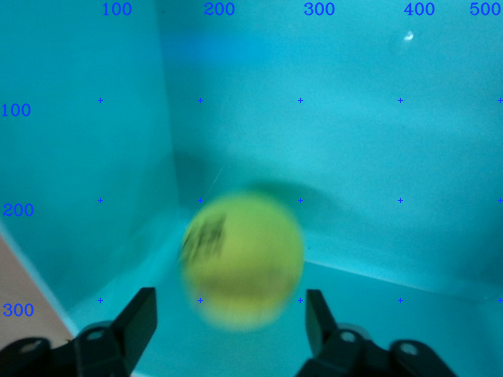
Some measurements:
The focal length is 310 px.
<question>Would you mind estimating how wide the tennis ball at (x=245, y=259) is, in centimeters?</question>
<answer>7.5cm</answer>
